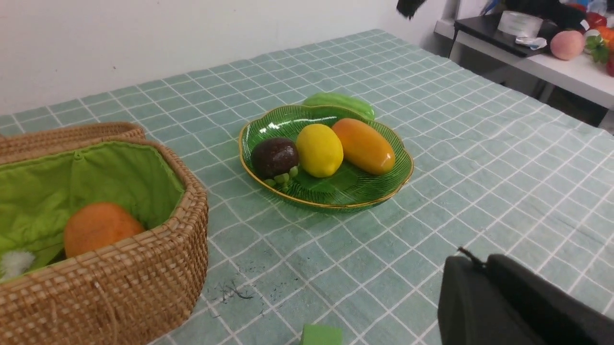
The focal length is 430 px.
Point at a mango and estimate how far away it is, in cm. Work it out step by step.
Pixel: (367, 149)
Edges: (332, 126), (393, 166)
Span in the image = sqrt((393 - 332)**2 + (166 - 126)**2) = 73 px
Physical span ~ 10.5 cm
Depth = focal length * physical span / span in the image = 430 * 10.5 / 73 = 61.8 cm
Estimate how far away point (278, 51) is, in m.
0.94
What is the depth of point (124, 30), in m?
0.68
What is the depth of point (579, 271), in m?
0.52
